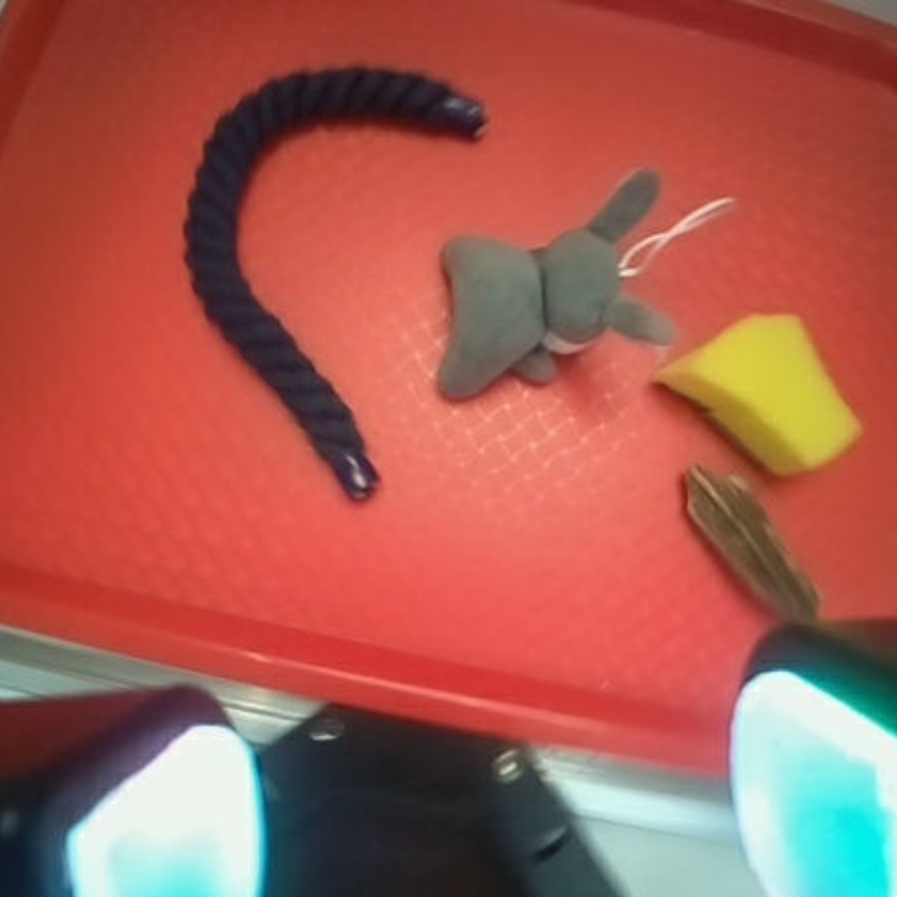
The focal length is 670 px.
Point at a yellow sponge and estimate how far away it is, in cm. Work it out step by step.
Location: (767, 395)
Edges: (719, 334), (807, 471)
Span in the image = √((807 − 719)² + (471 − 334)²) = 163 px
True span ≈ 5.7 cm
Distance from the camera = focal length × true span / span in the image = 670 × 5.7 / 163 = 23.4 cm
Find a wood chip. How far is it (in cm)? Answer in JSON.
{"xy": [751, 540], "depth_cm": 22.5}
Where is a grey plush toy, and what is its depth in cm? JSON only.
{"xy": [535, 304], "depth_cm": 21.1}
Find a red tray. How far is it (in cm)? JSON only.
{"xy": [133, 501], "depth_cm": 22.4}
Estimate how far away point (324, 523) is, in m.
0.23
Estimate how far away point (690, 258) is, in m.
0.25
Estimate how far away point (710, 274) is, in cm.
24.9
